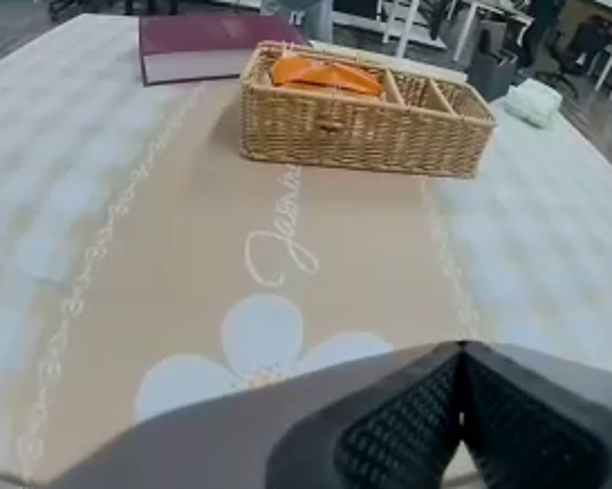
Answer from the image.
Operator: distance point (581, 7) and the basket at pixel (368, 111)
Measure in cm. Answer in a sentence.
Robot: The 3D distance between point (581, 7) and the basket at pixel (368, 111) comes to 538.0 cm.
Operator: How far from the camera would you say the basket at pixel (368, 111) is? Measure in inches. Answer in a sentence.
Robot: The basket at pixel (368, 111) sits 13.7 in from the camera.
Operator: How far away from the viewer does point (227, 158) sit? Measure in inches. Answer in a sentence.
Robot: From where the picture was taken, point (227, 158) is about 15.8 in away.
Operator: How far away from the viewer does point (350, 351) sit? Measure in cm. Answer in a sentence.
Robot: Point (350, 351) lies at roughly 25.8 cm from the camera.
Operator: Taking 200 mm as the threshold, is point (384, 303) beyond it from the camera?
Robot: Yes.
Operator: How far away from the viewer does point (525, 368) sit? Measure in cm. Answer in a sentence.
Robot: From the viewpoint of this photo, point (525, 368) is 8.2 cm away.
